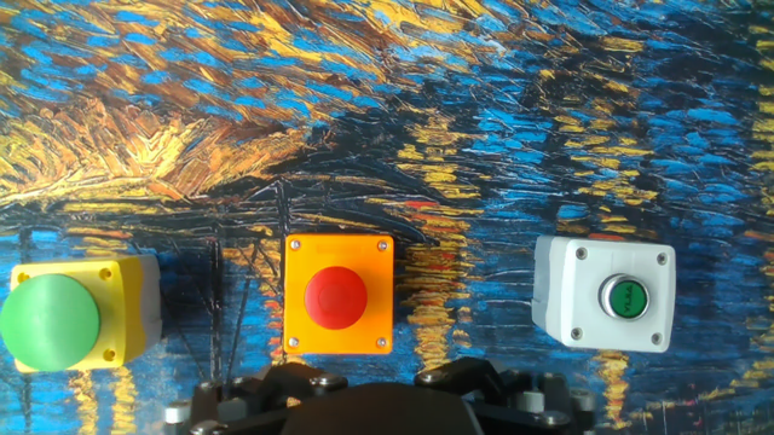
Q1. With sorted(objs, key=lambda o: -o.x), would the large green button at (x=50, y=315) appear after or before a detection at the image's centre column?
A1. after

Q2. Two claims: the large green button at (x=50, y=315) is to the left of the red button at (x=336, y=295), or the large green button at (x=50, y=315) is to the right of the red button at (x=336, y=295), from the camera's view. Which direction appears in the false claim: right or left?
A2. right

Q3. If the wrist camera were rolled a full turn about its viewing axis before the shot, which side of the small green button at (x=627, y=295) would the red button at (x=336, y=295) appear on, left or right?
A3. left

